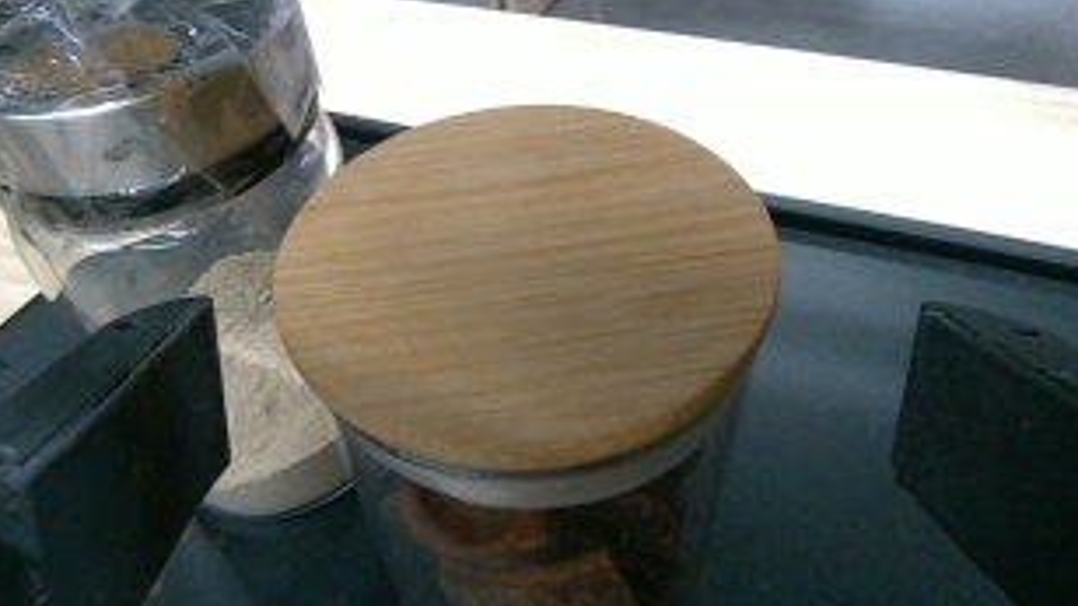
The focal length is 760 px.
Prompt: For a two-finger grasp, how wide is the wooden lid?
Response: 64 mm

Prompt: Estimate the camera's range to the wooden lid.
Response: 100 mm

